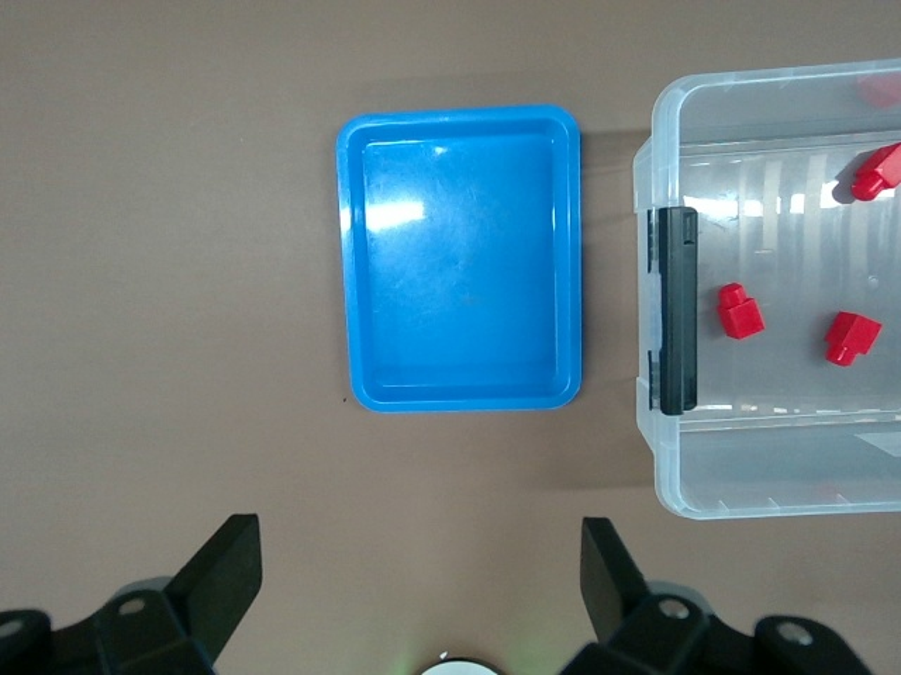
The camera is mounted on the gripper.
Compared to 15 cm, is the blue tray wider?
yes
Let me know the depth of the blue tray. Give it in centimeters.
roughly 64.4 cm
